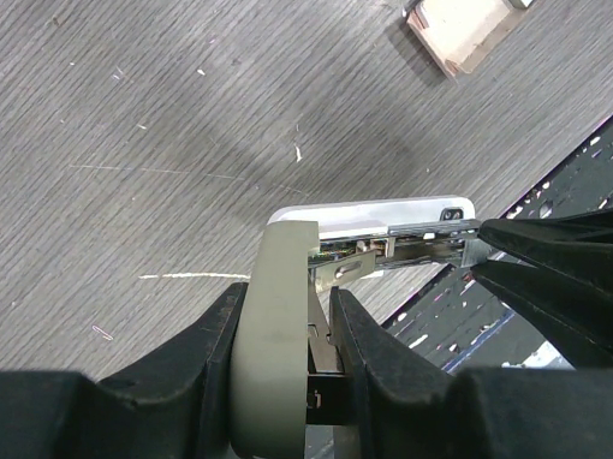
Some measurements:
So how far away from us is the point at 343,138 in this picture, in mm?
The camera is separated from the point at 343,138 by 231 mm.
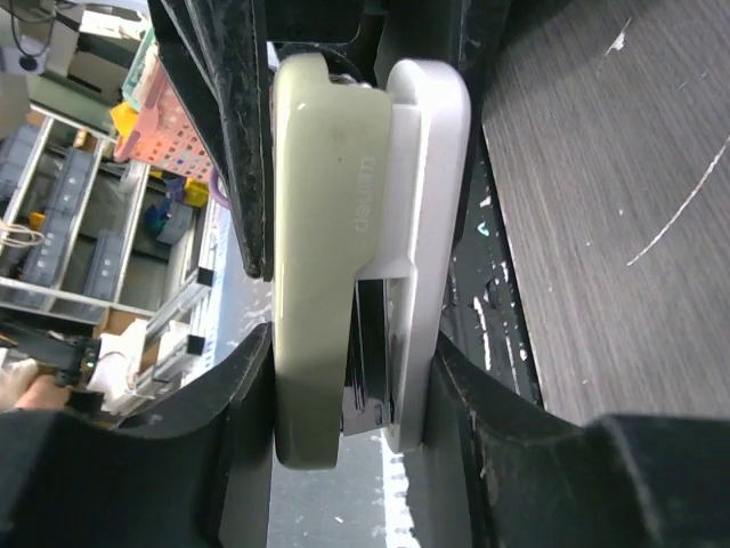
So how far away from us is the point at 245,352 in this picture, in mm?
The camera is separated from the point at 245,352 by 111 mm.
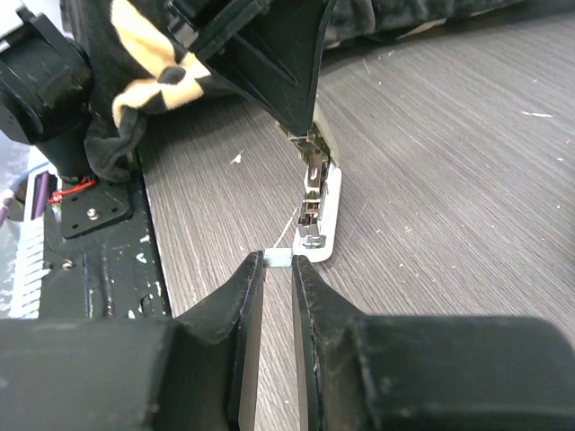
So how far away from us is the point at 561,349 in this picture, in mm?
The camera is separated from the point at 561,349 by 33 mm.
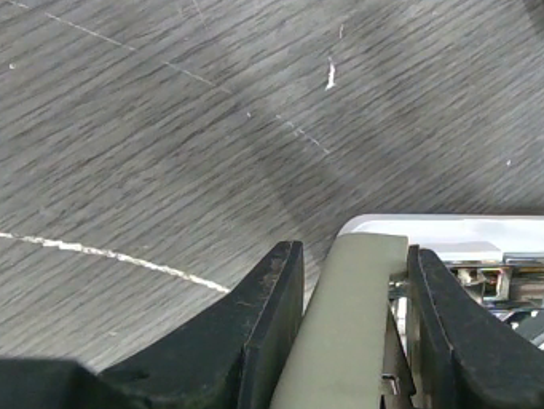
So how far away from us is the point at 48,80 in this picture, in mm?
The camera is separated from the point at 48,80 by 154 mm.
